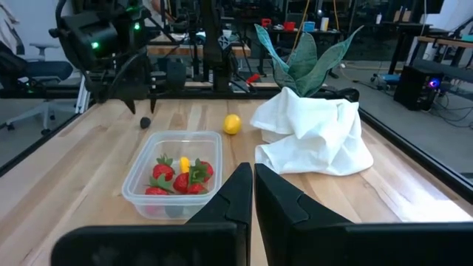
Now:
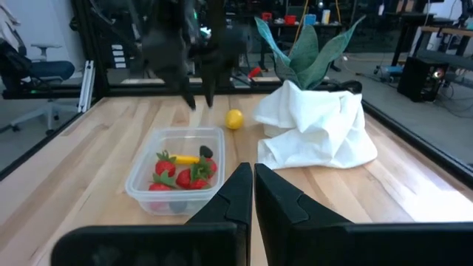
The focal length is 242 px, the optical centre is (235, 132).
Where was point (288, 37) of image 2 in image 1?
[287, 43]
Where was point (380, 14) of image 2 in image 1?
[377, 23]
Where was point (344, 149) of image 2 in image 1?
[341, 156]
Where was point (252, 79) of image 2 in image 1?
[250, 84]
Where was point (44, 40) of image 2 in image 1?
[43, 39]
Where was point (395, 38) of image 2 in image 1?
[392, 47]
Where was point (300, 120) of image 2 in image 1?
[297, 126]
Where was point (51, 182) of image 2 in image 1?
[46, 184]
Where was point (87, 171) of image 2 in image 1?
[83, 172]
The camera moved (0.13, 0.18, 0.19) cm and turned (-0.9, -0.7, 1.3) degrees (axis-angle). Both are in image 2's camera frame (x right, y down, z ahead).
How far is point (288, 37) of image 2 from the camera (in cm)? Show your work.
Same point in image 1: (287, 43)
Lens distortion: small
Without the rotation = (287, 43) rotated by (0.9, 0.7, -1.3) degrees = (288, 37)
Shift in x = 288 − 288 = 0 px, too small to triangulate
Depth by eye ≈ 418.3 cm
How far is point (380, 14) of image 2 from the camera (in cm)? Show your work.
Same point in image 1: (377, 23)
Lens distortion: small
Without the rotation = (377, 23) rotated by (0.9, 0.7, -1.3) degrees = (379, 14)
Shift in x = 379 − 380 = -1 px, too small to triangulate
Depth by eye ≈ 417.1 cm
